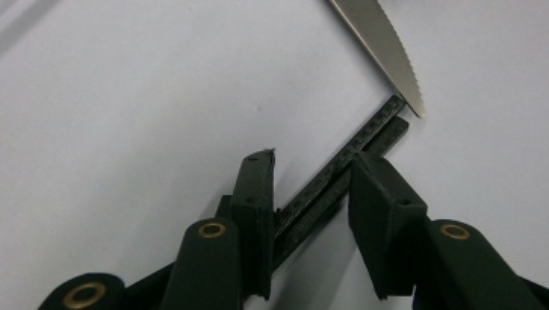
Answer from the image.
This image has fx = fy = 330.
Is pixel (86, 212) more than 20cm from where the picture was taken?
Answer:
no
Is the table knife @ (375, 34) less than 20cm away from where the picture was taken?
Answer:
yes
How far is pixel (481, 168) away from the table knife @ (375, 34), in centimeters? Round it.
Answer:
7cm
